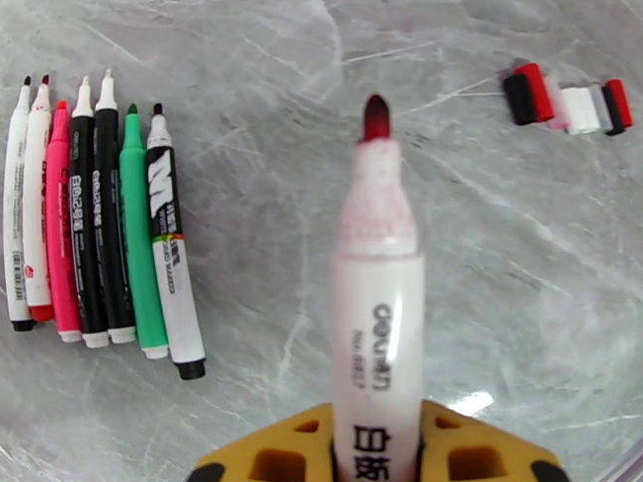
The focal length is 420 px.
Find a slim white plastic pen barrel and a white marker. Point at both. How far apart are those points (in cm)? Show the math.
Slim white plastic pen barrel: at (376, 261), depth ~ 6.1 cm
White marker: at (39, 120), depth ~ 15.2 cm
Difference in the image plane ~ 18.6 cm
Depth difference = 15.2 - 6.1 = 9.1 cm
Straight-line distance = sqrt(difference in the image plane**2 + depth difference**2) = sqrt(18.6**2 + 9.1**2) = 20.7 cm
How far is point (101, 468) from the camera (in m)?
0.146
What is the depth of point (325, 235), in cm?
20.5
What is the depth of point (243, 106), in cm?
20.2
